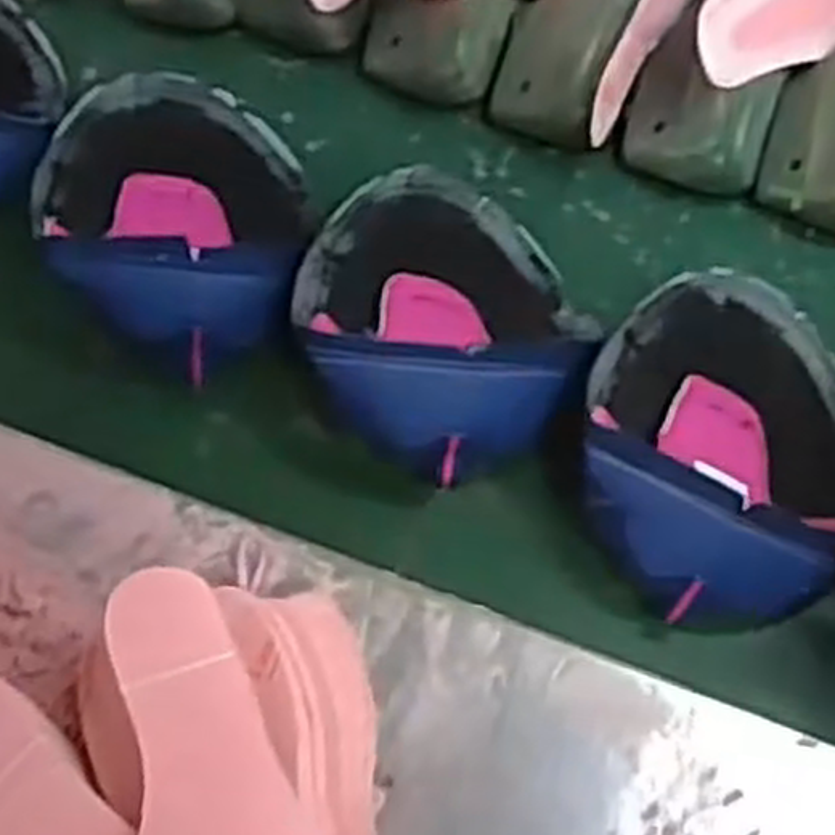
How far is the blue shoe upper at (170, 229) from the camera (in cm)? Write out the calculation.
Edges: (54, 132), (289, 293)
True size ≈ 16.8 cm
Size in the image = √((289 − 54)² + (293 − 132)²) = 285 px
Focal length ≈ 1250 px
Depth = focal length × true size ÷ size in the image = 1250 × 16.8 ÷ 285 = 73.7 cm
